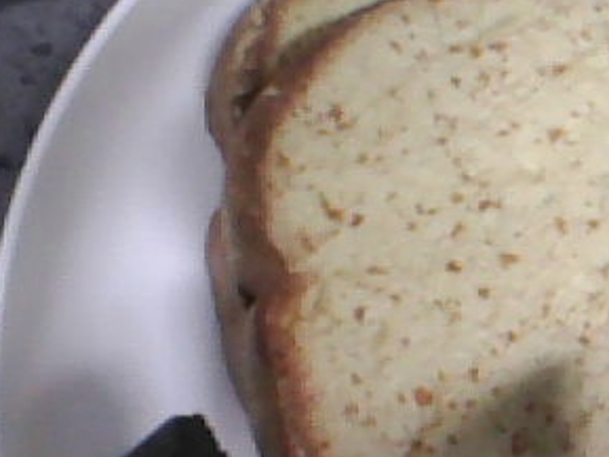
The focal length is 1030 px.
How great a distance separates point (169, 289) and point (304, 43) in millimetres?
43

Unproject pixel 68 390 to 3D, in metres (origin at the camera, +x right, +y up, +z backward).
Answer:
(-0.034, -0.024, -0.155)

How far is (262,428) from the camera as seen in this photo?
5.55 inches

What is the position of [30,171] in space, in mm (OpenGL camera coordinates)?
(-36, 8, -147)

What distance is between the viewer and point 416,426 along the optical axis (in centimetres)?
13.4

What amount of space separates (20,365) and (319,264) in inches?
1.74

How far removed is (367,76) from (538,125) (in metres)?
0.025

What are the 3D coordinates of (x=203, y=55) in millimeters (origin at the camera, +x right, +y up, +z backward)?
(-15, 27, -165)

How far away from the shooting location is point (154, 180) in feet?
0.537

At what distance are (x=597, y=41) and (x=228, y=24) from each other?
0.057m

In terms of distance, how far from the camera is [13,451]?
0.144 meters

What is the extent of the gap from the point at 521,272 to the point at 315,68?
0.130 feet

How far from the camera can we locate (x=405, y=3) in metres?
0.144

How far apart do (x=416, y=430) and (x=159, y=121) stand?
6.4 centimetres

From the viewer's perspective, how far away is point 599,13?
14.9 cm

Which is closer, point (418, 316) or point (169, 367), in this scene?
point (418, 316)

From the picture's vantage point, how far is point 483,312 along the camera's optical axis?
138 mm

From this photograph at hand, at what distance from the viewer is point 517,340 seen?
13.8 cm

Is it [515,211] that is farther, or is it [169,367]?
[169,367]

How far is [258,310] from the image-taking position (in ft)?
0.459
